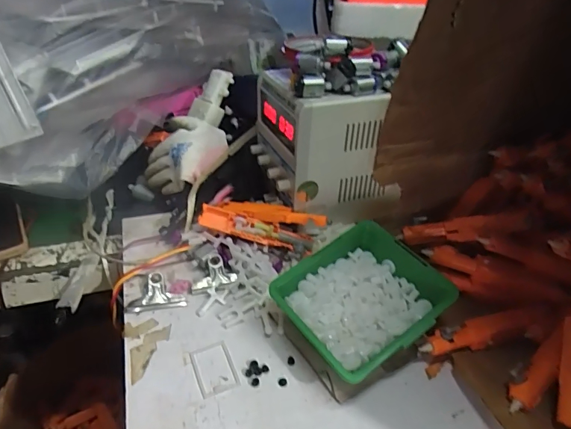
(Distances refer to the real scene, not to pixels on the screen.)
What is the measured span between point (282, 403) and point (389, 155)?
0.24 metres

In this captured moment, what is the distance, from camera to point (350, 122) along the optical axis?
16.15 inches

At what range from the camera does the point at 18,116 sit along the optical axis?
17.52 inches

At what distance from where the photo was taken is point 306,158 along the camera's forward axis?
414 mm

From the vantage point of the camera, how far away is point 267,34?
692 mm

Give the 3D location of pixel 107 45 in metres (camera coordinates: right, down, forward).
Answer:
(-0.205, -0.193, 0.472)

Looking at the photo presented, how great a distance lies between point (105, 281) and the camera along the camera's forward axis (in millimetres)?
473

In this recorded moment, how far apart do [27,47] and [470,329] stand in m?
0.53

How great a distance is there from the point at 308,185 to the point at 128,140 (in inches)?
11.47

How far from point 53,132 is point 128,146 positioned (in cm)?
10.9

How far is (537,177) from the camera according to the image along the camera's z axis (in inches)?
16.14

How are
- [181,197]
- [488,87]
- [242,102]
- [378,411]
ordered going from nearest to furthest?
[378,411] → [488,87] → [181,197] → [242,102]

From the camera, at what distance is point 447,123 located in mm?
395

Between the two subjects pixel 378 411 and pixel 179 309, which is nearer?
pixel 378 411

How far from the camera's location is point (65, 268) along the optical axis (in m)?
0.46

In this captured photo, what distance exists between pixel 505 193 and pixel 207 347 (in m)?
0.33

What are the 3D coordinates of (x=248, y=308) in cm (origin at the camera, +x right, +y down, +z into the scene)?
(-3.6, 8.9, 39.8)

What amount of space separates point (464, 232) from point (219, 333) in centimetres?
25.4

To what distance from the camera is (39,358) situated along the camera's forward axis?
2.387 feet

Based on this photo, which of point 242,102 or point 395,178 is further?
point 242,102

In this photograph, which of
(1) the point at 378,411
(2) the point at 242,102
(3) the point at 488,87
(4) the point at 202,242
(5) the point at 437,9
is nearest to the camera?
(5) the point at 437,9

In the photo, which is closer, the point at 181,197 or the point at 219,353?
the point at 219,353

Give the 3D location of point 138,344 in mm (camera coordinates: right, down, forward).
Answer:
(-130, 115, 365)
